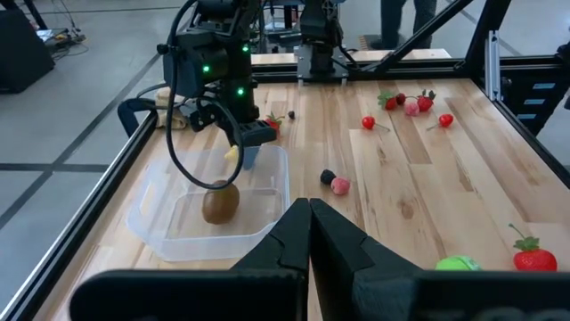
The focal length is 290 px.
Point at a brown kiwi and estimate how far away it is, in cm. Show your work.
Position in the image: (220, 203)
Opposite edges: (202, 204), (239, 204)
Apparent size = 239 - 202 = 37 px
True size ≈ 5.2 cm
Distance = focal length · true size / apparent size = 290 · 5.2 / 37 = 40.8 cm
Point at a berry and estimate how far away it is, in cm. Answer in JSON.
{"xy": [327, 175], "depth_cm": 46.2}
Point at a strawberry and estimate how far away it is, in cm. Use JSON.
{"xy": [535, 259], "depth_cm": 32.9}
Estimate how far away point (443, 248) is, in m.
0.376
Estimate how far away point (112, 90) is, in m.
2.611
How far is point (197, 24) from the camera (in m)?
0.341
